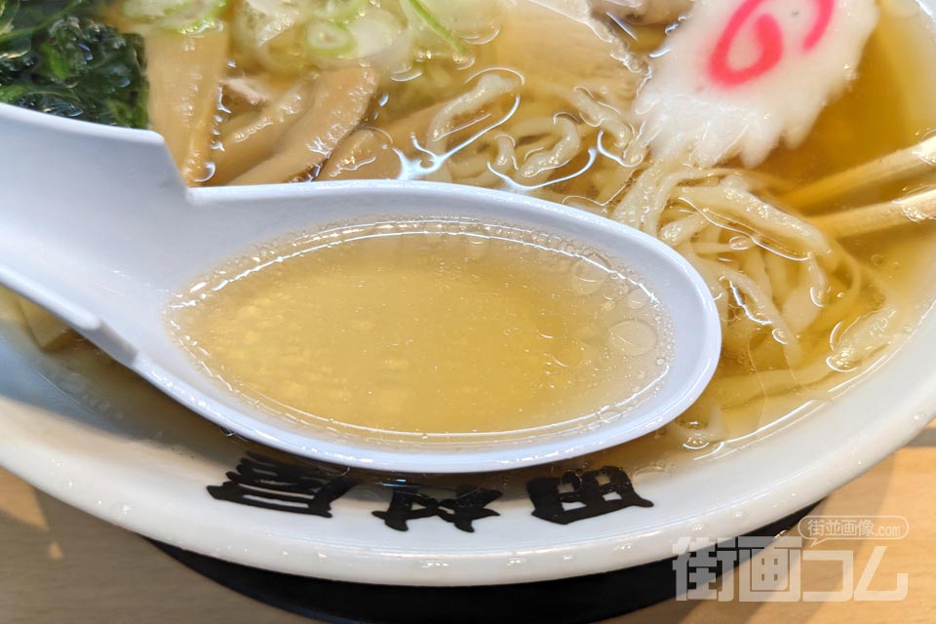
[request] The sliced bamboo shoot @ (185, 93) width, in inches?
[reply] 0.4
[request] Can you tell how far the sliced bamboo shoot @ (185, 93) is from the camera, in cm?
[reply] 13.5
